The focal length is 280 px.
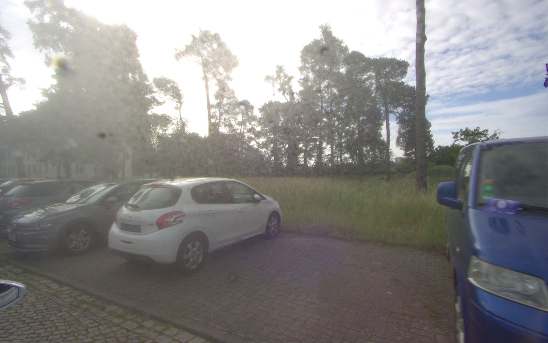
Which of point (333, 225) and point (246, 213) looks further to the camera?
point (333, 225)

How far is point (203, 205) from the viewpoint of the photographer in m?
4.79

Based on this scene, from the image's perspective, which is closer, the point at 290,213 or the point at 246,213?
the point at 246,213

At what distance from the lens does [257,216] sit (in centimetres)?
608

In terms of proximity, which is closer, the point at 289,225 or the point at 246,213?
the point at 246,213

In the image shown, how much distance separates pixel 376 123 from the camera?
1892 inches

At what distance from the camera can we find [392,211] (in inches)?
300

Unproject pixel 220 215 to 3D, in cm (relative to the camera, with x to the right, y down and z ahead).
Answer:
(-98, 67, 506)

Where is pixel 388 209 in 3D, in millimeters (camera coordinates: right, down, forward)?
(3445, 939, 8449)

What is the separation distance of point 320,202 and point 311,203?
437 millimetres

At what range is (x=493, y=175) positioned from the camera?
3.06 metres

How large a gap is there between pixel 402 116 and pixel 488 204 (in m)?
45.9

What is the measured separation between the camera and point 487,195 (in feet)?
8.00

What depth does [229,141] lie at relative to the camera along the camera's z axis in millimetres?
65287

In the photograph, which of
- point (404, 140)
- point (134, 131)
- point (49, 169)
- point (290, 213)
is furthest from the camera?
point (49, 169)

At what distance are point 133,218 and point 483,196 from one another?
14.8ft

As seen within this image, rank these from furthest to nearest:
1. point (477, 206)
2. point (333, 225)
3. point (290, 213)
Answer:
1. point (290, 213)
2. point (333, 225)
3. point (477, 206)

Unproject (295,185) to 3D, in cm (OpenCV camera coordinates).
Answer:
(93, 36, 1251)

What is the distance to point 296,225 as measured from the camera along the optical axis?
7303mm

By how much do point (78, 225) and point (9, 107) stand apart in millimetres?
35444

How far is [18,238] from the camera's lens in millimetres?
5338

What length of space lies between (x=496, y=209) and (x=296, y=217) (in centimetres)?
597

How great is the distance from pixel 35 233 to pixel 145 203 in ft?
8.41
